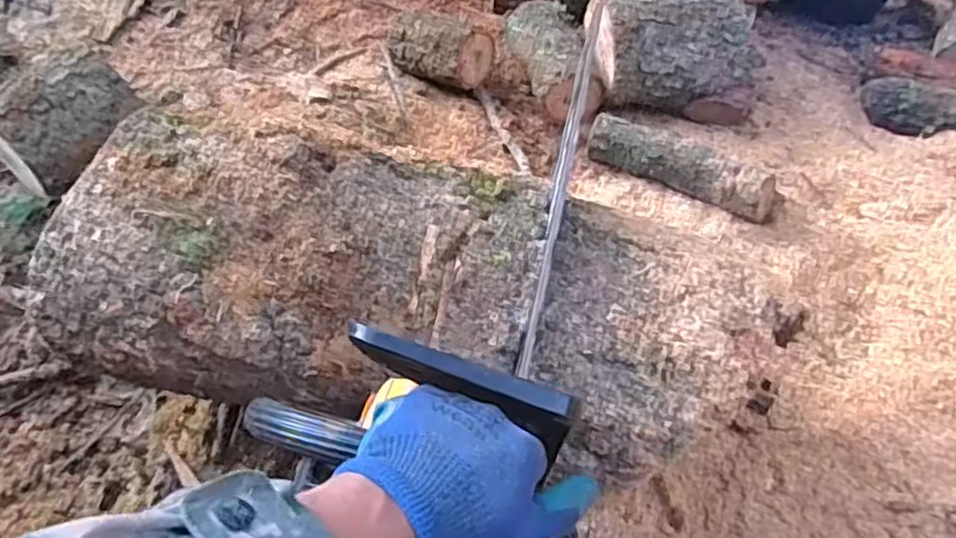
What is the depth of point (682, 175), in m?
1.032
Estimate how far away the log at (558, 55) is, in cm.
123.6
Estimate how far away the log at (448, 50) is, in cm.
122.3
